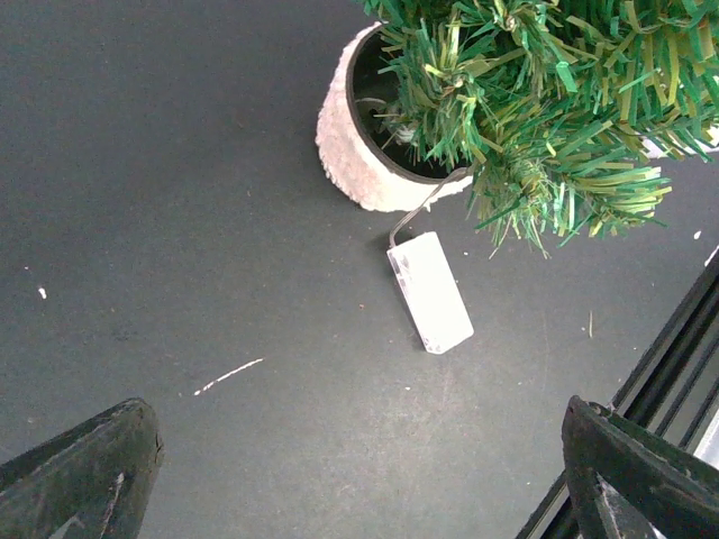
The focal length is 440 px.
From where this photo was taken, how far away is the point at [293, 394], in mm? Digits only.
263
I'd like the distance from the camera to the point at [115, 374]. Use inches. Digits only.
9.0
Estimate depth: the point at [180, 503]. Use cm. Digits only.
23.1
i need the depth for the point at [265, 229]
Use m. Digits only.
0.271
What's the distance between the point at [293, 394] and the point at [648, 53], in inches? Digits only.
9.0
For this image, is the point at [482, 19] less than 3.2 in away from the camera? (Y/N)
N
